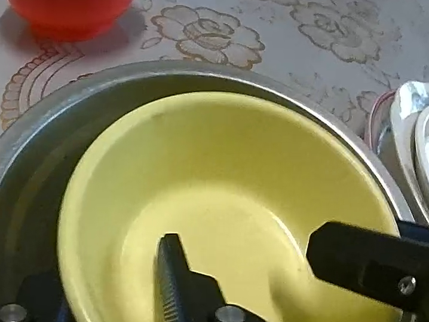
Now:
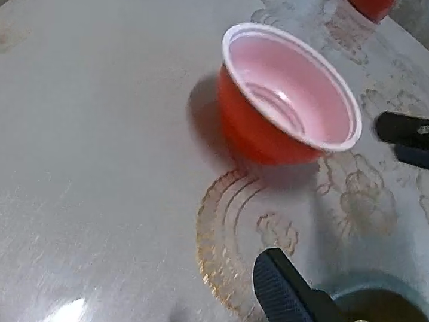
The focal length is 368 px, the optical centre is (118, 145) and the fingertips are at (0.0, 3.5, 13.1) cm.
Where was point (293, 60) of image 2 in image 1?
out of view
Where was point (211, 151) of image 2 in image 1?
[19, 51]
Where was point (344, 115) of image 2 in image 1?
out of view
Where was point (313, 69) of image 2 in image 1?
out of view
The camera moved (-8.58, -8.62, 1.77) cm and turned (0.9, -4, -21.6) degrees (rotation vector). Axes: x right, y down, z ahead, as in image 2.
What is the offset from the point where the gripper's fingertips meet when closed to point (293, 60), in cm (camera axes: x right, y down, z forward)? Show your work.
Match in image 1: out of view, so can't triangulate
Depth by eye ≈ 26.3 cm
Right of the camera ≈ 13.9 cm
Down from the camera ≈ -6.7 cm
From the fingertips = (right, down, depth) - fingertips = (13.9, -6.7, 26.3) - (0.0, 3.5, 13.1) = (13.9, -10.2, 13.2) cm
If I closed now, would that point be between the fingertips? no
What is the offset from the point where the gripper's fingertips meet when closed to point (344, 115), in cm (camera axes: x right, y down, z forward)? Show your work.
Match in image 1: out of view, so can't triangulate
Depth by eye ≈ 23.0 cm
Right of the camera ≈ 16.4 cm
Down from the camera ≈ -2.2 cm
From the fingertips = (right, down, depth) - fingertips = (16.4, -2.2, 23.0) - (0.0, 3.5, 13.1) = (16.4, -5.7, 9.9) cm
If I closed now, would that point be between the fingertips? no
